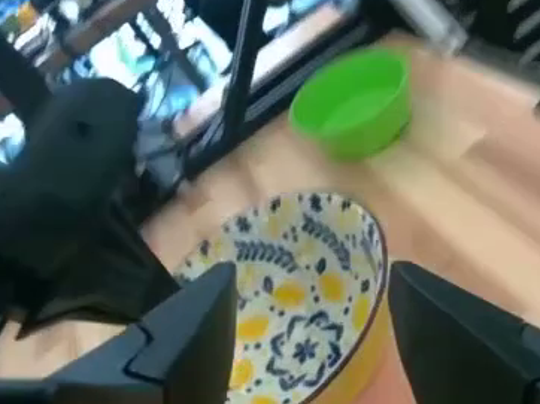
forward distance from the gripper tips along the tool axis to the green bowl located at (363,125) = 318 mm
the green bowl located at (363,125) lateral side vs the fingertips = right
